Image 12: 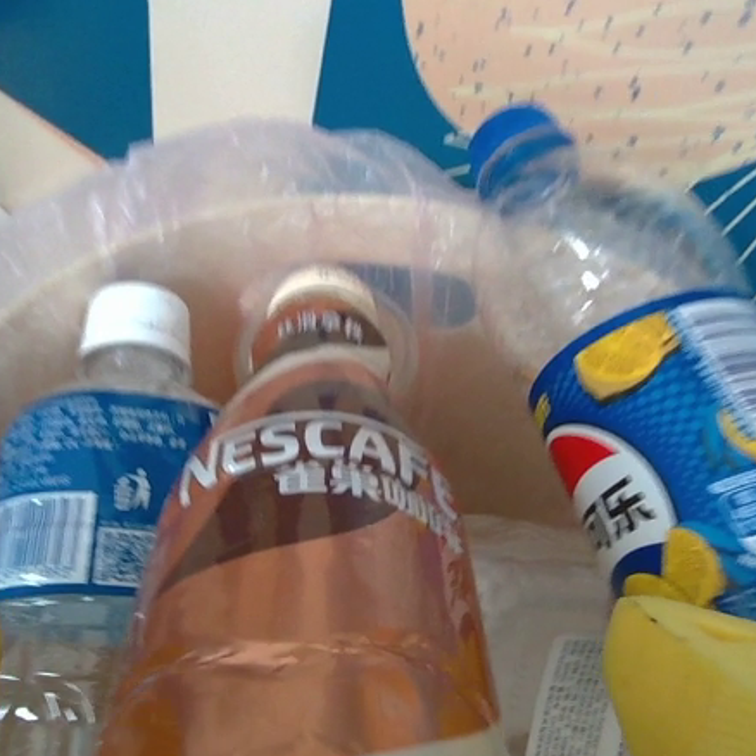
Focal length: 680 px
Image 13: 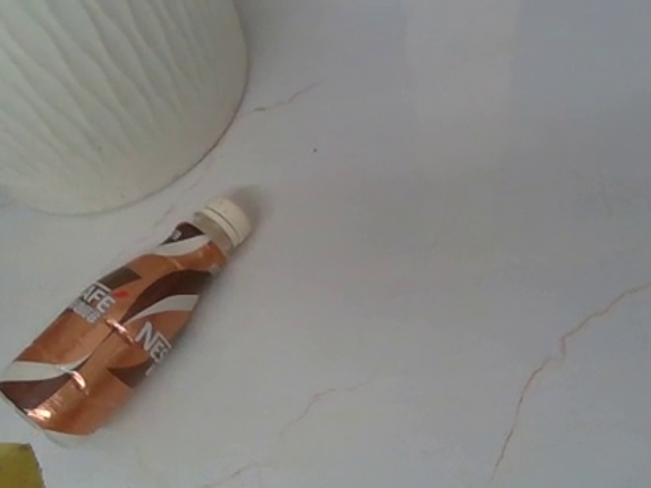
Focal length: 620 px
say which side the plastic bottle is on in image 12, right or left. Right
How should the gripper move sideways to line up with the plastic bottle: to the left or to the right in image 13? Left
